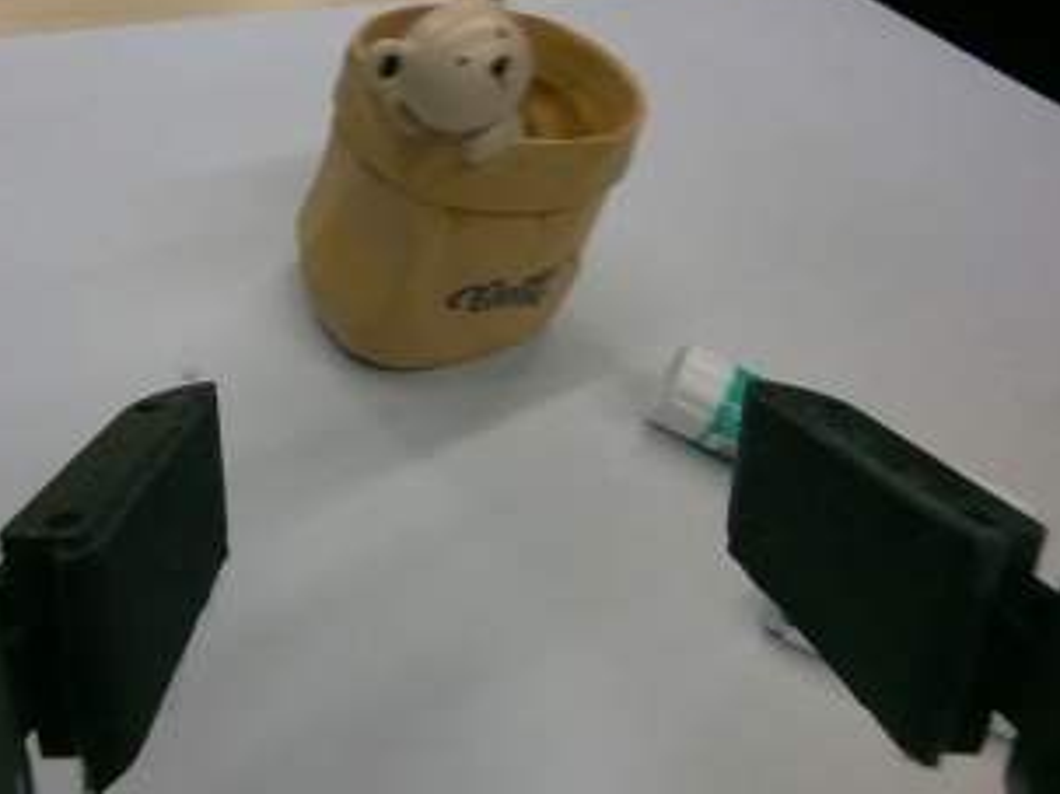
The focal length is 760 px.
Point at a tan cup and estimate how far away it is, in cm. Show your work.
Location: (442, 239)
Endpoints: (328, 152), (589, 230)
Size in pixels = √((589 - 328)² + (230 - 152)²) = 272 px
True size ≈ 7.2 cm
Depth = focal length · true size / size in pixels = 760 · 7.2 / 272 = 20.1 cm
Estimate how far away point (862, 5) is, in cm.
52.3
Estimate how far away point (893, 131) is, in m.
0.398
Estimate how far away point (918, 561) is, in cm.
6.9
